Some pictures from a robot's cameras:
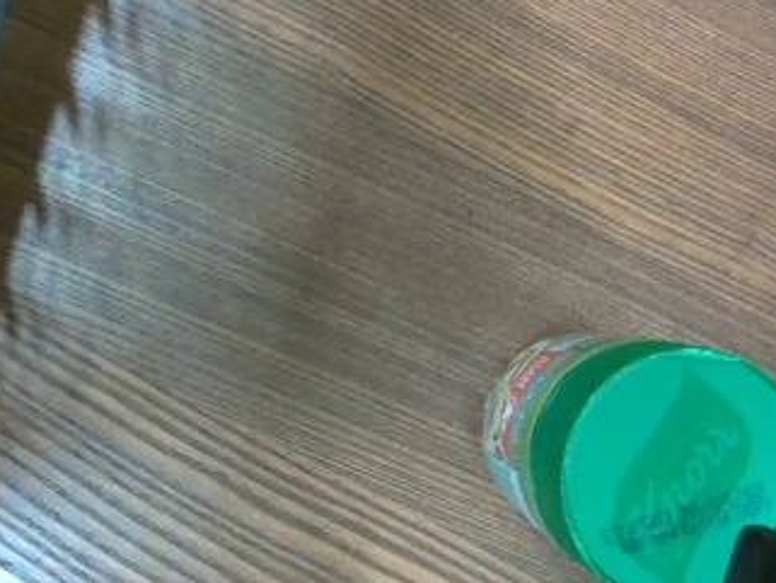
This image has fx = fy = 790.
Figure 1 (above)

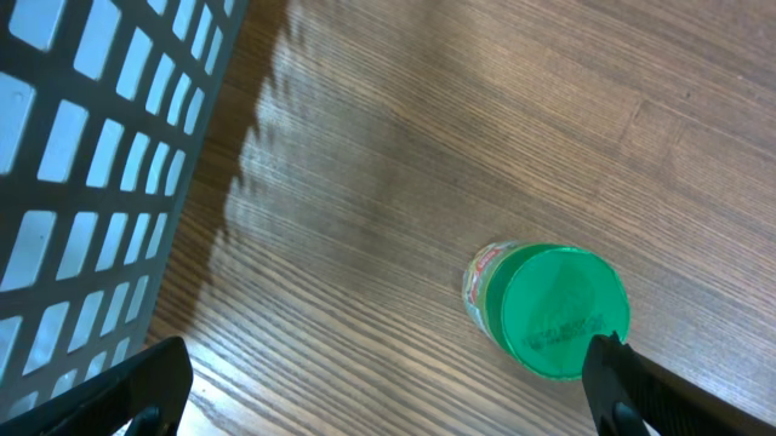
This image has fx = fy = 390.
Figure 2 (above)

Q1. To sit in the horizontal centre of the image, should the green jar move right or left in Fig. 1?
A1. left

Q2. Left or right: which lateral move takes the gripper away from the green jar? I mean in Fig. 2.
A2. left

